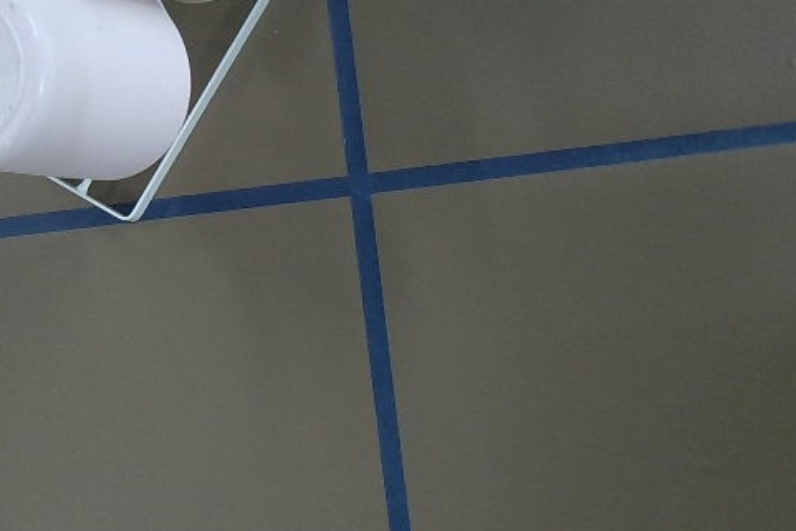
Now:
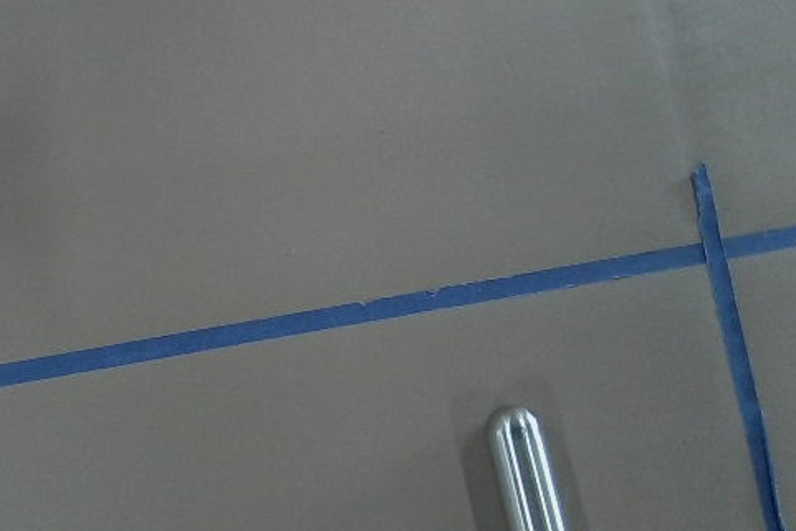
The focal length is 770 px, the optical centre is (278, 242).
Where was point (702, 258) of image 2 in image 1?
out of view
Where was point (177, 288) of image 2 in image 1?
[677, 92]
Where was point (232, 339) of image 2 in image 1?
[730, 143]
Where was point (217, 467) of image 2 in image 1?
[711, 263]
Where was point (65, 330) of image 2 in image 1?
[566, 127]
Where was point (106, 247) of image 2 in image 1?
[608, 50]
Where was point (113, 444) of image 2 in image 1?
[610, 235]
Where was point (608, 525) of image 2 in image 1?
out of view
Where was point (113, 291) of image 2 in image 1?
[614, 93]
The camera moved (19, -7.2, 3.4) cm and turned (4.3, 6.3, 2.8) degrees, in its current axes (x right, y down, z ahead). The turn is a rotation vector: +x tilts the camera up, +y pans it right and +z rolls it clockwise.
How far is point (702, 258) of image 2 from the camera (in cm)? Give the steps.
Match in image 1: out of view, so can't triangulate
Estimated depth ≈ 35.8 cm
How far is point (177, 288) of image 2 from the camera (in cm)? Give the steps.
Match in image 1: (677, 92)
Lens distortion: small
Without the rotation = (677, 92) rotated by (-4.3, -6.3, -2.8) degrees = (565, 141)
Shift in x = 565 − 177 = 388 px
Pixels from centre = 565 − 278 = 287 px
Depth = (focal length × move right − pixels from centre × move ahead) / shift = (770 × 19 − 287 × 3.4) / 388 = (14630 − 975.8) / 388 = 13654.2 / 388 = 35.2 cm
